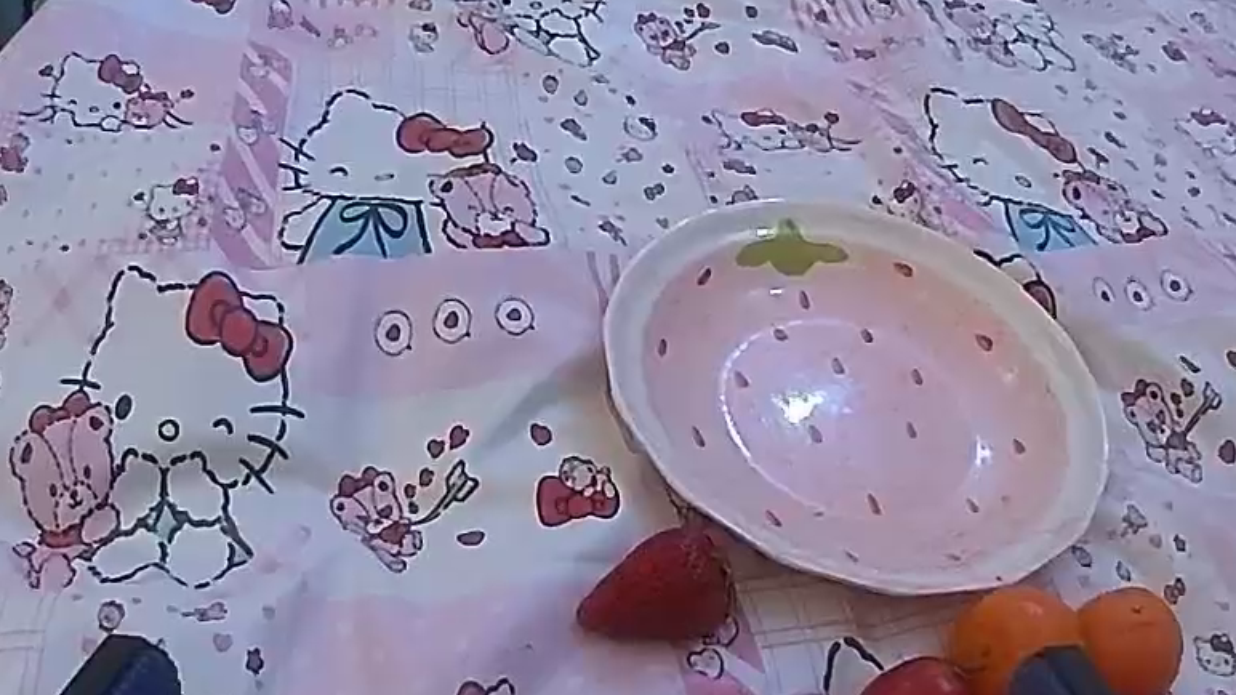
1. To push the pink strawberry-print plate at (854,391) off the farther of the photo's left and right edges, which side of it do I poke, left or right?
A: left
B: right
B
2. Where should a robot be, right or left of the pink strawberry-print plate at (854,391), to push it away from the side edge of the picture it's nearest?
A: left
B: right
B
